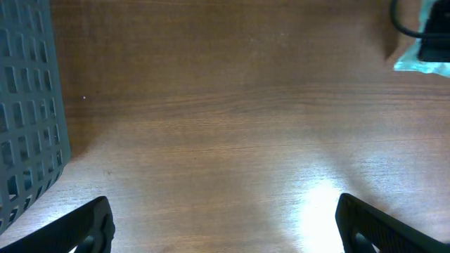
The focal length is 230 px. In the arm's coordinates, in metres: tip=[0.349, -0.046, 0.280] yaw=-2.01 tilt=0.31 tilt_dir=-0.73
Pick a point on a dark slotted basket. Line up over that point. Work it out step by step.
Dark slotted basket: pixel (29, 105)
Going straight down, the gripper lands at: (209, 119)
Error right in the picture ≈ -0.216 m
Error up in the picture ≈ 0.028 m
Picture right, in the arm's axes = (cos(yaw), sin(yaw)) = (cos(-2.01), sin(-2.01)) = (-0.425, -0.905)
Picture up, in the arm's axes = (-sin(yaw), cos(yaw)) = (0.905, -0.425)
Move = error right × picture right + error up × picture up = -0.216 × (-0.425, -0.905) + 0.028 × (0.905, -0.425) = (0.117, 0.184) m
Goal = tip + move = (0.349, -0.046) + (0.117, 0.184) = (0.466, 0.138) m
Length of the move = √(0.117² + 0.184²) = 0.218 m
Already lined up (within 0.02 m)? 0.218 ≥ 0.02, so no
